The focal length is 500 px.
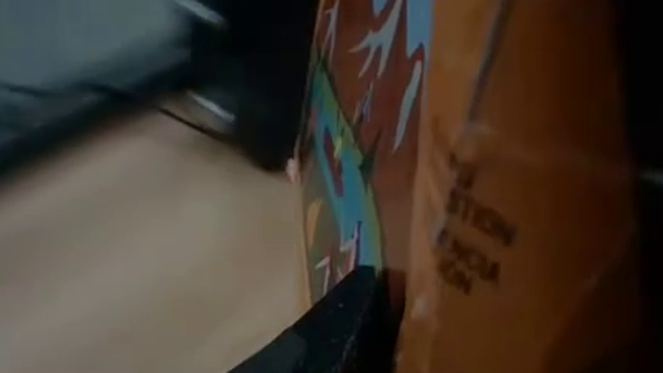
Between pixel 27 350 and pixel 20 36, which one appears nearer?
pixel 27 350

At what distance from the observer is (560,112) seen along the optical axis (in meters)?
0.046

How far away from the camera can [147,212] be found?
34.5cm

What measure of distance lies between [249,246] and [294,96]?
0.102 m

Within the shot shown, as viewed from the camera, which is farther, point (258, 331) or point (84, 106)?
point (84, 106)

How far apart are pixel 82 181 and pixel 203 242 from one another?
0.310 ft

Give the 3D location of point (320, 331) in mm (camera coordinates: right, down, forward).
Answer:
(-1, 21, 74)

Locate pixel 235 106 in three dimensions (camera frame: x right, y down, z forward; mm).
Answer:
(-64, -54, 352)

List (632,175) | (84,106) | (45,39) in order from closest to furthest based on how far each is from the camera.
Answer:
(632,175)
(84,106)
(45,39)

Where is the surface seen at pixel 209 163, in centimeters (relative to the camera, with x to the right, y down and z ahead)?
(-8.7, -1.6, 37.5)

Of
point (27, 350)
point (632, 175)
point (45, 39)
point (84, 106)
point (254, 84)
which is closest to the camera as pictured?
point (632, 175)

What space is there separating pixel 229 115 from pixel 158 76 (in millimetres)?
82

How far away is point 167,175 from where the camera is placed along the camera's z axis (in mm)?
365

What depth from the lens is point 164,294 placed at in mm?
310

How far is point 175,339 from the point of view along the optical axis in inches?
11.56

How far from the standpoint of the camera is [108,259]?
1.057 ft

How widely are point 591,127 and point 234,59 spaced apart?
0.996 ft

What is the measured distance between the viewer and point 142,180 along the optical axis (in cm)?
36.1

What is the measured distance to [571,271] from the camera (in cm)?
4.8

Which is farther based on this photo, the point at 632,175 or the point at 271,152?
the point at 271,152

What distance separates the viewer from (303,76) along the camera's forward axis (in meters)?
0.321

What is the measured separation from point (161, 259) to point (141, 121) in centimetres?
12.2

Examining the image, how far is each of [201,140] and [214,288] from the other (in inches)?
4.89
